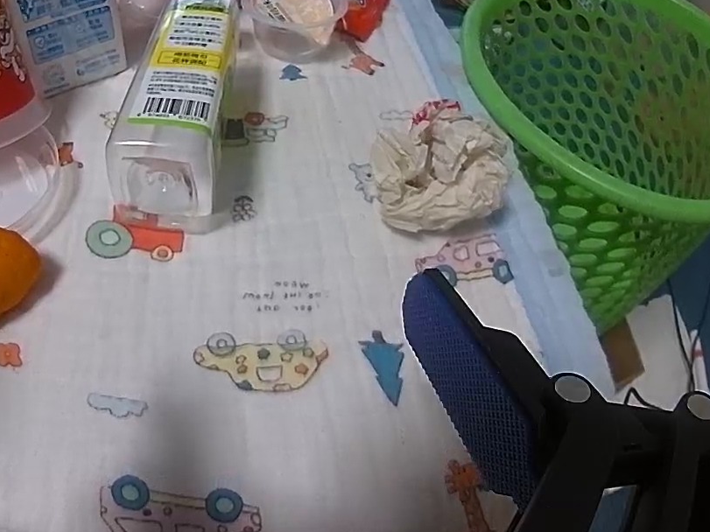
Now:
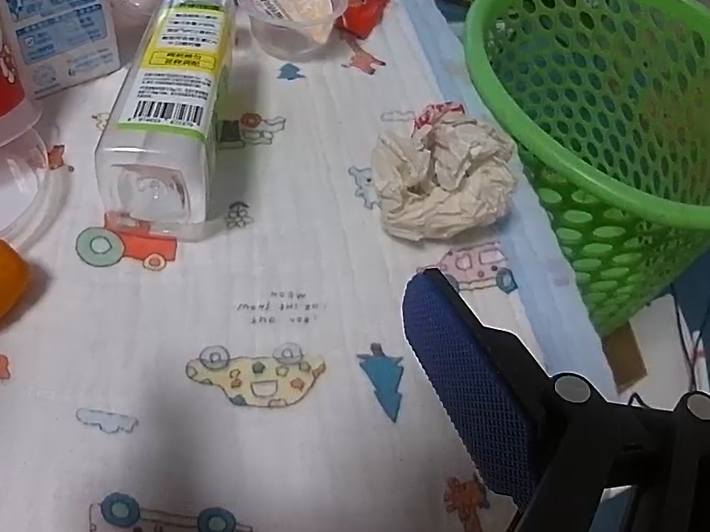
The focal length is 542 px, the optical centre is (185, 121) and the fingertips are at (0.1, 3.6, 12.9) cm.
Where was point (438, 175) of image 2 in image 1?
[435, 169]
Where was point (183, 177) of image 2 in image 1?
[191, 170]
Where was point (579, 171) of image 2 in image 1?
[573, 167]
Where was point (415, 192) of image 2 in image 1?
[413, 185]
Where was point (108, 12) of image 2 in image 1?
[115, 15]
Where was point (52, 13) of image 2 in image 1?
[61, 14]
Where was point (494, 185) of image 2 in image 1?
[489, 178]
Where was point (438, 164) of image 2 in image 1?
[435, 158]
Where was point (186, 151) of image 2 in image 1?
[194, 145]
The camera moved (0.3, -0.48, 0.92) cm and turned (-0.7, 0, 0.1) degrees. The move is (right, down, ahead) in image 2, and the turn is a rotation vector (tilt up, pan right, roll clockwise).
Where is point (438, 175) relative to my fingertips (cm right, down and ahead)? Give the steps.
Same point in image 1: (435, 169)
Lens distortion: too large to triangulate
Depth by eye ~ 20.9 cm
Right of the camera ~ 10.6 cm
Down from the camera ~ 2.3 cm
Offset = (right, down, depth) - fingertips = (10.6, 2.3, 20.9) - (0.1, 3.6, 12.9) = (10.5, -1.3, 8.0) cm
Between the fingers? no
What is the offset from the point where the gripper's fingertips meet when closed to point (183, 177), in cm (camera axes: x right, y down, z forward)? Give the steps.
Same point in image 1: (191, 170)
Lens distortion: small
Corrected for the turn = (191, 170) rotated by (0.7, 0, -0.1) degrees = (191, 163)
Disparity in y = 163 - 177 = -14 px
Pixels from centre = 163 - 121 = 42 px
Depth = (focal length * move down - pixels from centre * move ahead) / disparity = (542 * (-0.48) - 42 * 0.92) / (-14) = (-260.16 - 38.64) / (-14) = -298.8 / (-14) = 21.3 cm
Right of the camera = (x - centre x) * depth / focal length = (183 - 185) * 21.3 / 542 = -0.1 cm
Down from the camera = (y - centre y) * depth / focal length = (177 - 121) * 21.3 / 542 = 2.2 cm
Offset = (right, down, depth) - fingertips = (-0.1, 2.2, 21.3) - (0.1, 3.6, 12.9) = (-0.2, -1.4, 8.4) cm
Between the fingers? no
